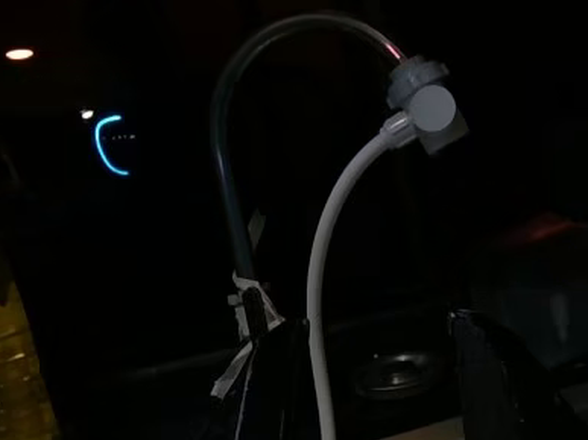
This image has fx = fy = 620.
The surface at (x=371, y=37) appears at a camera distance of 42 centimeters.
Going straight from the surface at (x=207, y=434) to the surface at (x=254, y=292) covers 38 centimeters.
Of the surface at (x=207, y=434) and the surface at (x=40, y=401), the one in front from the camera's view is the surface at (x=207, y=434).
